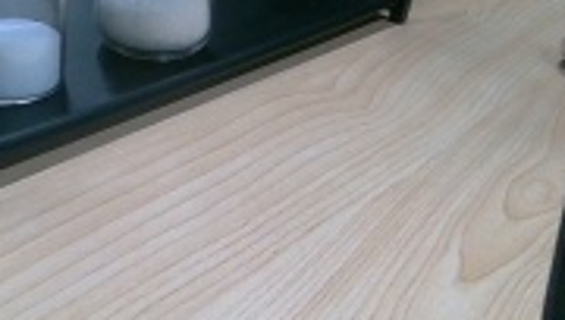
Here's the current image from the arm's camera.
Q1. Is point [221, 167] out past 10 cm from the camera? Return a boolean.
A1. True

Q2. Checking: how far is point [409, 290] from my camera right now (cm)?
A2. 27.9 cm.

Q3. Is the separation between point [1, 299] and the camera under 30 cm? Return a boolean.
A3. True

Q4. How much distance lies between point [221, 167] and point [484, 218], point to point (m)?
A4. 0.123 m.

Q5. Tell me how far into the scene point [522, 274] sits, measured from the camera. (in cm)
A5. 30.2 cm.

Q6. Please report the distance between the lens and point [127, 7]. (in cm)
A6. 37.6 cm.

